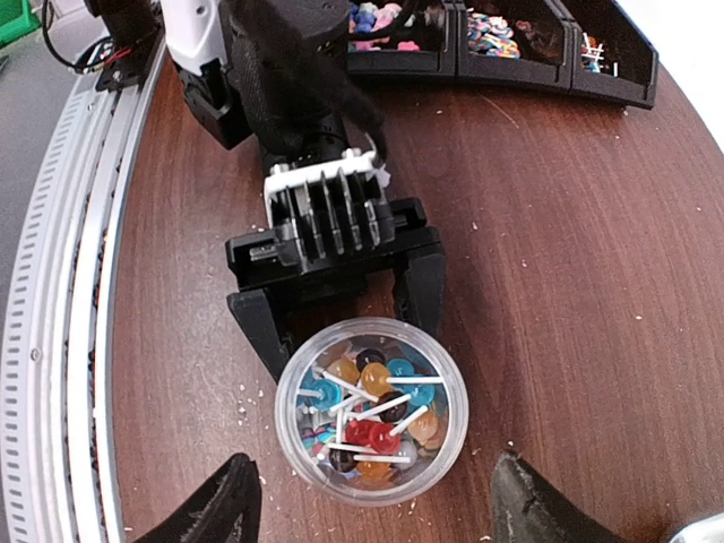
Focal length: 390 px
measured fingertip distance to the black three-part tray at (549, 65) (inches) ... 15
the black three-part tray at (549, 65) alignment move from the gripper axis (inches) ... right 7 / up 6
